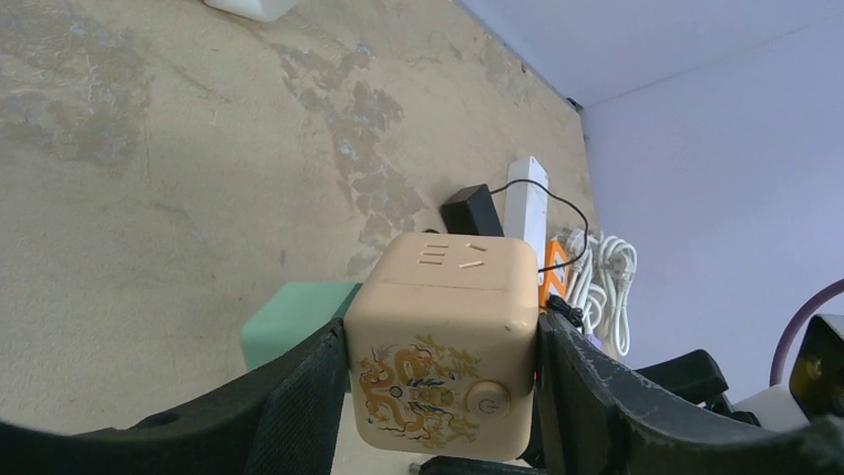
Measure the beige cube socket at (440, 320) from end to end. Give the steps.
Physical span ≈ 7.2 cm
Endpoints: (433, 453), (446, 235)
Span in the image = sqrt((446 - 433)^2 + (453 - 235)^2) = 218 px
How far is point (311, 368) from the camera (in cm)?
10.8
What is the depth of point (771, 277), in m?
0.73
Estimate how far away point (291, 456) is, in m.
0.10
